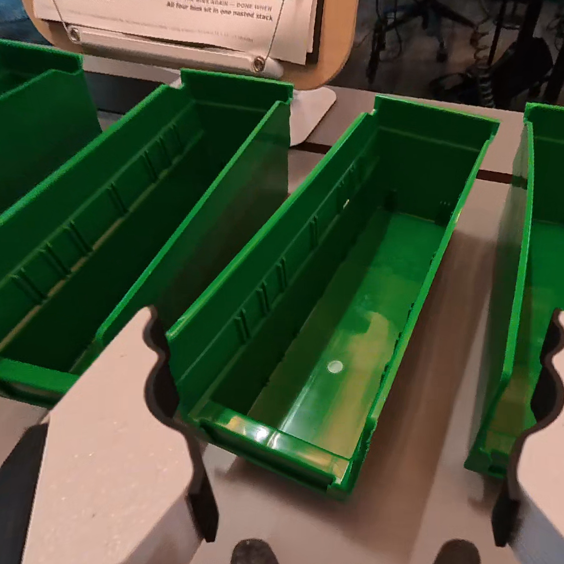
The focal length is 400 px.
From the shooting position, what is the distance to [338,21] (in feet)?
1.259

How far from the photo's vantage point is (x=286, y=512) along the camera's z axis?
22.3 centimetres

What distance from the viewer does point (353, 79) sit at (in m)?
2.316

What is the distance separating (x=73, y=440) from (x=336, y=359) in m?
0.224

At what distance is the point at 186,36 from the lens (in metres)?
0.423

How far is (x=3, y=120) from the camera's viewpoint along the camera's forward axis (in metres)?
0.383

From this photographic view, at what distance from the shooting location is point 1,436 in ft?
0.932

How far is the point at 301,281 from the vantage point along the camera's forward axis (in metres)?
0.292

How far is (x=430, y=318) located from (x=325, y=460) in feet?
0.535

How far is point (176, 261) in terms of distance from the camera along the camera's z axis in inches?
9.76

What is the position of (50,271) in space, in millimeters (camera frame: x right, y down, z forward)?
(-143, -3, 296)

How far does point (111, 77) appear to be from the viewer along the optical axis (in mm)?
672

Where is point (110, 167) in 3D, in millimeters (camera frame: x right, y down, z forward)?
(-117, -79, 334)

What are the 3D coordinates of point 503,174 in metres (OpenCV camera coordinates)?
(0.255, -0.120, 0.434)
